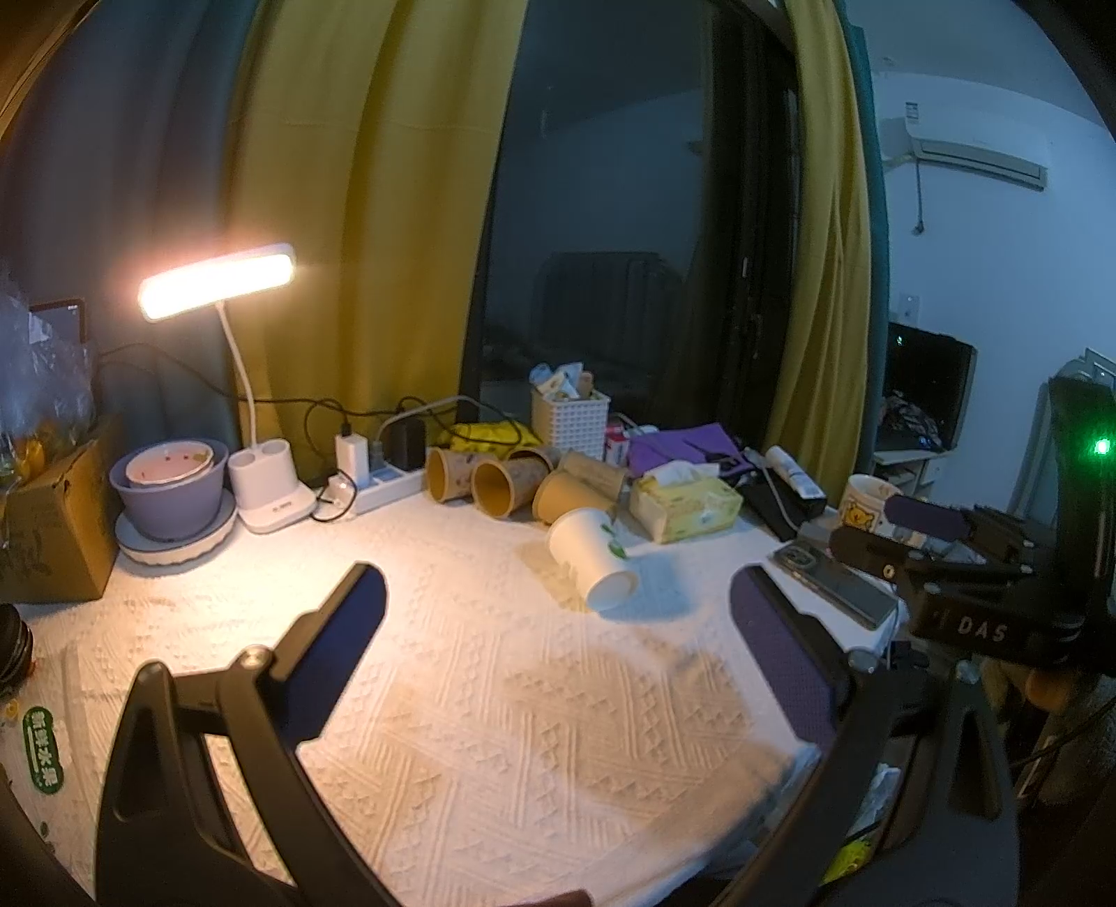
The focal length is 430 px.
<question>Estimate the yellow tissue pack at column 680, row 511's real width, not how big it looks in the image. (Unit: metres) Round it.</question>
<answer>0.07 metres</answer>
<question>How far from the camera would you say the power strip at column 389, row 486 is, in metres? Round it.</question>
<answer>0.53 metres</answer>
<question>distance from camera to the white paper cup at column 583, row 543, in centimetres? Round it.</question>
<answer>38 centimetres</answer>
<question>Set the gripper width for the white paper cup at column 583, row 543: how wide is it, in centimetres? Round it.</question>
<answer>5 centimetres</answer>
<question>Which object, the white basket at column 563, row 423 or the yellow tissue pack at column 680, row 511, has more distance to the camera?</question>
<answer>the white basket</answer>
